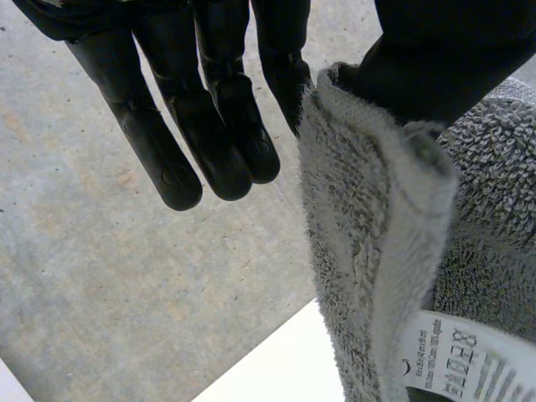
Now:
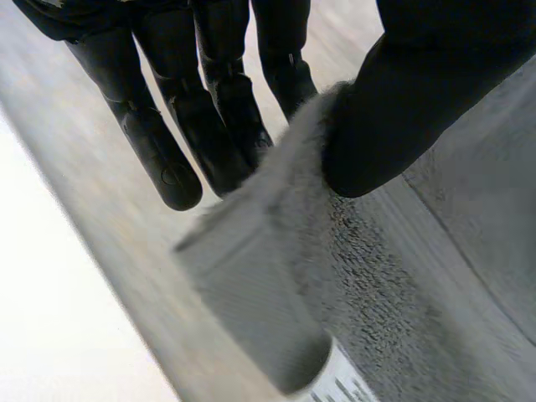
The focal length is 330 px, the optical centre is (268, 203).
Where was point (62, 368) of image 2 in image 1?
out of view
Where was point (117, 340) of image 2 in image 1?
out of view
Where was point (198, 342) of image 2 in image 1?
[33, 311]
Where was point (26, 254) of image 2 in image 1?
out of view
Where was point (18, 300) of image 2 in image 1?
out of view
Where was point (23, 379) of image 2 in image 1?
out of view
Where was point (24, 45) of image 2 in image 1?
out of view
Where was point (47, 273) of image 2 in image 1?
out of view
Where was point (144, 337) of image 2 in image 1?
out of view
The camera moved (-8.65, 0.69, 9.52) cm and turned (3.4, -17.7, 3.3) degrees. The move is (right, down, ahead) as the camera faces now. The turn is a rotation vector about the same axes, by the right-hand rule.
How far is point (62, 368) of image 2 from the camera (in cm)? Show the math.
Match in image 1: out of view, so can't triangulate
Depth ≈ 47.2 cm
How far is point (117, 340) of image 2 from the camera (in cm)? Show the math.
Match in image 1: out of view, so can't triangulate
Depth ≈ 51.8 cm
